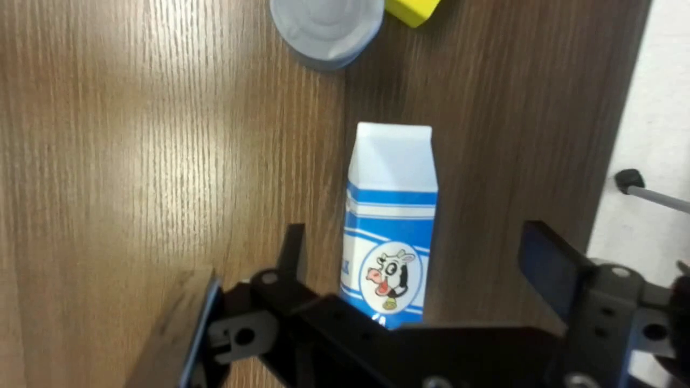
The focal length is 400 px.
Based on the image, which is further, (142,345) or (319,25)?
(142,345)

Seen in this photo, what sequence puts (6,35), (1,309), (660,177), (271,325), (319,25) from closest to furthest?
(271,325), (319,25), (6,35), (1,309), (660,177)

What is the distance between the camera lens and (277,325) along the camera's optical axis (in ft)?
0.369

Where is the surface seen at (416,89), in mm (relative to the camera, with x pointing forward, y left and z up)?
(223, -39, 60)

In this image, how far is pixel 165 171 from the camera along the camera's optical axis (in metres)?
0.228

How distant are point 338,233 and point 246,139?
0.255 feet

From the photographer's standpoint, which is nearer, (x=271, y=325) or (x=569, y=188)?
(x=271, y=325)

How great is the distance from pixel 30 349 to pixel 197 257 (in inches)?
4.91

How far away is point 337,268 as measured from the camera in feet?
0.818

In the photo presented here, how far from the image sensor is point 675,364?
0.113 metres

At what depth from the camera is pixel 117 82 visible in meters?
0.214

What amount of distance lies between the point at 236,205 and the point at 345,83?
0.313 feet

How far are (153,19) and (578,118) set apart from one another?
24.3cm

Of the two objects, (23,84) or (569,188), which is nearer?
(23,84)

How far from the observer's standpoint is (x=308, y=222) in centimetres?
24.0

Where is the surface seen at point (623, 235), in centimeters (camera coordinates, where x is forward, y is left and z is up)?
(104.9, -73.3, -10.5)

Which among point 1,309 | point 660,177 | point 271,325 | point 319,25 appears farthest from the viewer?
point 660,177

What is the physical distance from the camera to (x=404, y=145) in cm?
21.5

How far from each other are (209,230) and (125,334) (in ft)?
0.297

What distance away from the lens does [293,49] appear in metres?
0.164

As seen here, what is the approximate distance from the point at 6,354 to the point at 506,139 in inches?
13.35

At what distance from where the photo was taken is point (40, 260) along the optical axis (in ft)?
0.778

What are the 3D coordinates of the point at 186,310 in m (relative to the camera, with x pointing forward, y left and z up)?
(0.100, 0.040, -0.029)
